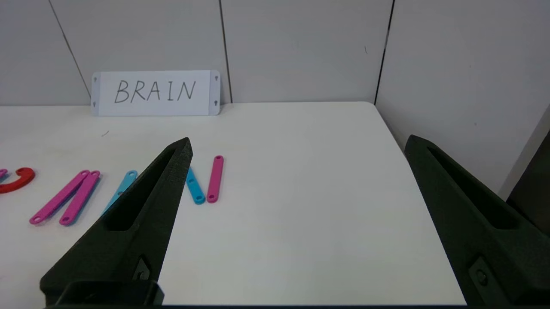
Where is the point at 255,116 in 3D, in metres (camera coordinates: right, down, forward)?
(-0.056, -0.104, 0.706)

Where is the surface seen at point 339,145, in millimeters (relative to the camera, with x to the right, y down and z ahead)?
(132, -27, 593)

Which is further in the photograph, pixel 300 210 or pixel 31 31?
pixel 31 31

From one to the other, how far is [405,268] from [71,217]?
492 millimetres

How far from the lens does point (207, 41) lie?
2.238ft

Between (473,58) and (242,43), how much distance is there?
1.575 feet

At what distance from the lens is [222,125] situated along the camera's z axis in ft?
2.211

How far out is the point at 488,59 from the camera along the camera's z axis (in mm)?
436

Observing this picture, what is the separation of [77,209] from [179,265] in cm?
21.6

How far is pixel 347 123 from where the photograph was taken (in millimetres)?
668

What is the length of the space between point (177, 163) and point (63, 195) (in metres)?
0.490

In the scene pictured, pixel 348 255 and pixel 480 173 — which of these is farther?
pixel 480 173

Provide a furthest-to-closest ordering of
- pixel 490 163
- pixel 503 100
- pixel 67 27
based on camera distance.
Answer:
1. pixel 67 27
2. pixel 490 163
3. pixel 503 100

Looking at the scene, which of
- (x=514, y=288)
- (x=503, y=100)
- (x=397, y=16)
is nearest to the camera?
(x=514, y=288)

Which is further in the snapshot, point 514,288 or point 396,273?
point 396,273

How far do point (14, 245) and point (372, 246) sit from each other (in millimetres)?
515

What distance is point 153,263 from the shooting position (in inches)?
3.43

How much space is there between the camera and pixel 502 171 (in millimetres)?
453

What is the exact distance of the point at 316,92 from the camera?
0.753 meters

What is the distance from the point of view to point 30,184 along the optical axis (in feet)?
1.694

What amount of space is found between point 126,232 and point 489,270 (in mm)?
99

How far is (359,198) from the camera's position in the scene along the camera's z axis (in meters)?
0.462

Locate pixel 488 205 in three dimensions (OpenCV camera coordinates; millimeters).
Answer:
(66, 15, 86)
